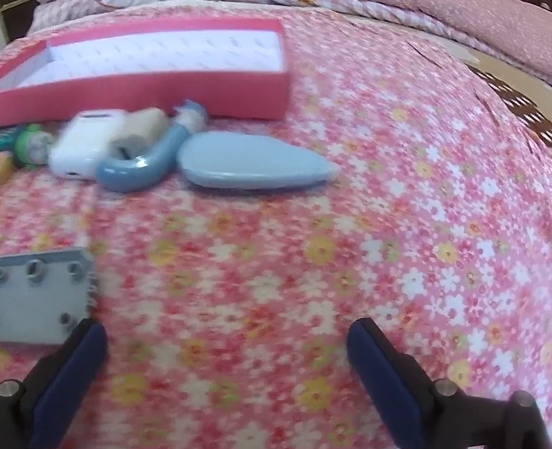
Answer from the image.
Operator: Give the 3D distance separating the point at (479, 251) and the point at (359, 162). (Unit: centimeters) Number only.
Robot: 9
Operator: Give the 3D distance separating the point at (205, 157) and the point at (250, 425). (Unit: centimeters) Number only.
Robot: 12
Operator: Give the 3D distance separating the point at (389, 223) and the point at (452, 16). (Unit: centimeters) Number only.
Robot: 75
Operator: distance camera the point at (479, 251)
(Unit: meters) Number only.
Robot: 0.15
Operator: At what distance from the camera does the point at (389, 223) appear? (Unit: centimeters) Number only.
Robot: 16
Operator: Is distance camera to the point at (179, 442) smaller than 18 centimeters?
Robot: yep
